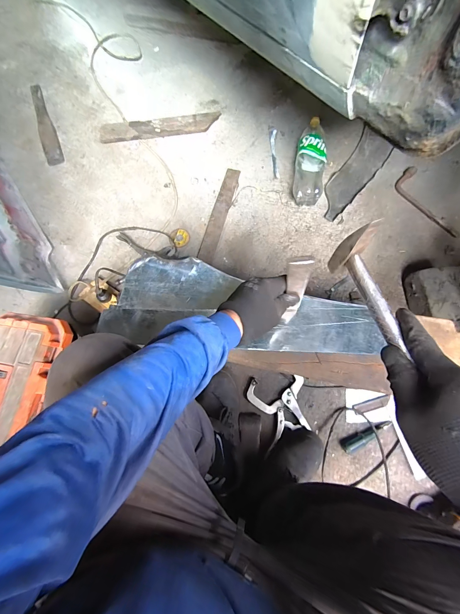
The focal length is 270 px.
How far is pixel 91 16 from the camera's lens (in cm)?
123.1

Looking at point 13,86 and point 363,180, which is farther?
point 13,86

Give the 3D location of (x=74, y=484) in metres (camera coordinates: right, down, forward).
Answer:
(-0.132, 0.151, 0.226)

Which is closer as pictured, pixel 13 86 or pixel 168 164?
pixel 168 164

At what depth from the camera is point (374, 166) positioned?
37.72 inches

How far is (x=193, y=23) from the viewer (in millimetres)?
1195

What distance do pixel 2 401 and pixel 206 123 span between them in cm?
108.6

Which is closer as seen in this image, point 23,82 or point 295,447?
point 295,447

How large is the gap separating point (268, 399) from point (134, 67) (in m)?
1.425

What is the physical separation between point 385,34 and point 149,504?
0.705 meters

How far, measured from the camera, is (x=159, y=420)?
31.4cm

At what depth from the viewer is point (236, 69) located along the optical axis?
1114 mm

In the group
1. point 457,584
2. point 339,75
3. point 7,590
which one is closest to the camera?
point 7,590

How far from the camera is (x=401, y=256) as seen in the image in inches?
34.44

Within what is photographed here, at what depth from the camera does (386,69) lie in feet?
1.255

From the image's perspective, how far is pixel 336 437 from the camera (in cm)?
73.8

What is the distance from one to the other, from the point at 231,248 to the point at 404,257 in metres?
0.573

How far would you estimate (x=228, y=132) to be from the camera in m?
1.022

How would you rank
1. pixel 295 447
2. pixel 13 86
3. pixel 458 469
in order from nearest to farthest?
1. pixel 458 469
2. pixel 295 447
3. pixel 13 86

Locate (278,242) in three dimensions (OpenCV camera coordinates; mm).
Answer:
(164, -216, 891)

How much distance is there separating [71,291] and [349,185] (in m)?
1.004

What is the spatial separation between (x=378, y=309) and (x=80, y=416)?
0.330 metres

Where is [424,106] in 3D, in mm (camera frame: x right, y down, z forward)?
(277, -284, 377)
